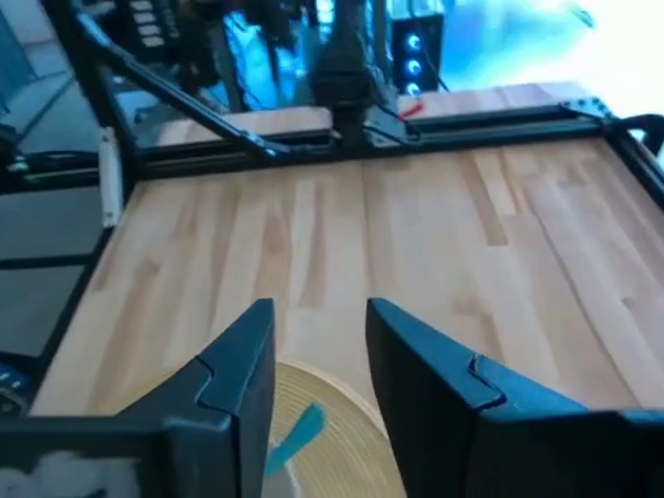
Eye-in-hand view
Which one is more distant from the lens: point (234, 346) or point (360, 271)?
point (360, 271)
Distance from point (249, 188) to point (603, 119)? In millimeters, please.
523
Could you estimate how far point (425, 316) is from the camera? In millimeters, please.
500
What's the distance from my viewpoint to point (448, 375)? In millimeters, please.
71
